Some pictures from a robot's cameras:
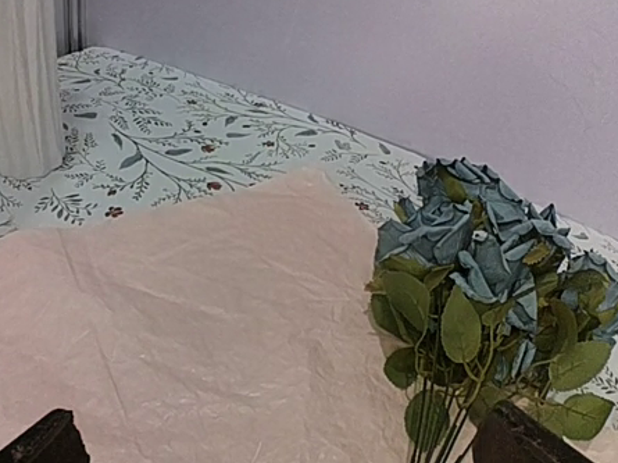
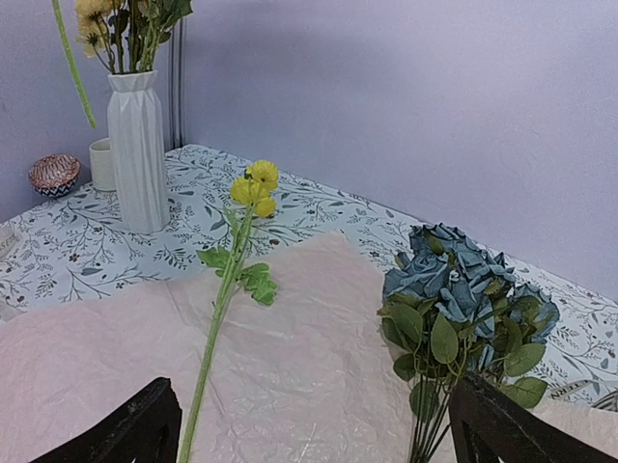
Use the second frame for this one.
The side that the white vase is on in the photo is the left.
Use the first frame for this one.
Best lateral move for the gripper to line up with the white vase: left.
